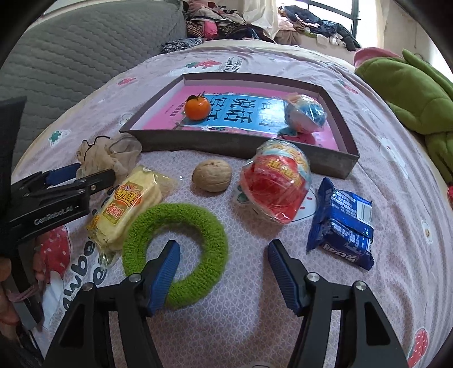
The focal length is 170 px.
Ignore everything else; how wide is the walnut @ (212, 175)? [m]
roughly 0.033 m
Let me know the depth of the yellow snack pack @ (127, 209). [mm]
Its depth is about 123 mm.
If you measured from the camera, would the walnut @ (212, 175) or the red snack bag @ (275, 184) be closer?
Closer: the red snack bag
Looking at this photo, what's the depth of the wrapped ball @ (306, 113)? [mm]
Approximately 166 mm.
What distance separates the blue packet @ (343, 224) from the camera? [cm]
The blue packet @ (343, 224) sits about 10.8 cm away.
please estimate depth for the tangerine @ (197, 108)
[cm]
21.6 cm, roughly.
